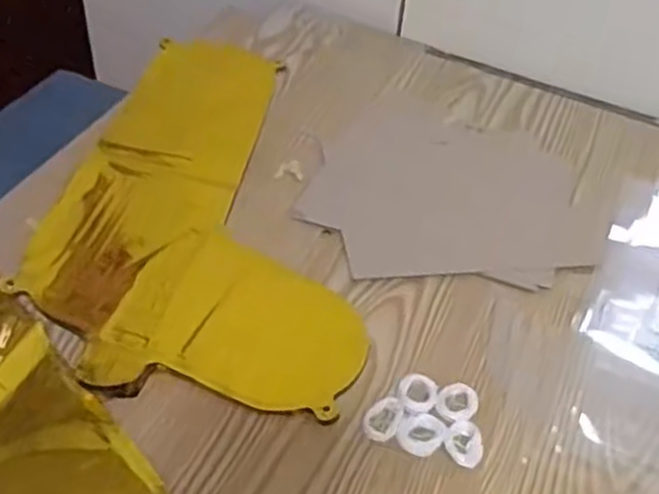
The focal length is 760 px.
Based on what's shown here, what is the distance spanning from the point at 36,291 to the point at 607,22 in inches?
22.36

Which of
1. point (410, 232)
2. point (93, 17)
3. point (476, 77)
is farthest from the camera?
point (93, 17)

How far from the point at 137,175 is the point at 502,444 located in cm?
34.5

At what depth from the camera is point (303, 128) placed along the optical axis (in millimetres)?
681

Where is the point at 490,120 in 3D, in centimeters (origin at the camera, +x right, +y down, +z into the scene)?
(15.1, -11.9, 71.3)

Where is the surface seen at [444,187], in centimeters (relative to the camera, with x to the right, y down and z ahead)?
(9.7, -5.1, 64.5)

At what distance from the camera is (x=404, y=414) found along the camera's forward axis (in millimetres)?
467

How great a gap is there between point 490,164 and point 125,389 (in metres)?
0.375

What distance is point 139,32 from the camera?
3.645 ft

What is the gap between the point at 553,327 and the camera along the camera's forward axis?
53.7cm

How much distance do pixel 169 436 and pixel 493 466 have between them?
19.3 cm

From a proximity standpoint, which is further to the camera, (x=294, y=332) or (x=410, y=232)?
(x=410, y=232)

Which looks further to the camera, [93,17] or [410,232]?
[93,17]

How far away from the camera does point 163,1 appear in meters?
1.100

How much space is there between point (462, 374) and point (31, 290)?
11.61 inches

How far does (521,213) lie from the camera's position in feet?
2.075

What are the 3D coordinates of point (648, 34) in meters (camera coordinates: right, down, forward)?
(0.301, -0.201, 0.721)

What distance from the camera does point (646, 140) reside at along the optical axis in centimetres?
70.9

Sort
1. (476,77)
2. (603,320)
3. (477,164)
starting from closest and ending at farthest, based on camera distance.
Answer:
(603,320), (477,164), (476,77)

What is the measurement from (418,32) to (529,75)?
12.4 cm

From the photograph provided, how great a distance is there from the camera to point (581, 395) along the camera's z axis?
497 mm

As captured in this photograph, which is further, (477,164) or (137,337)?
(477,164)

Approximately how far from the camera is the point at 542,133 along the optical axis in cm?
70.5
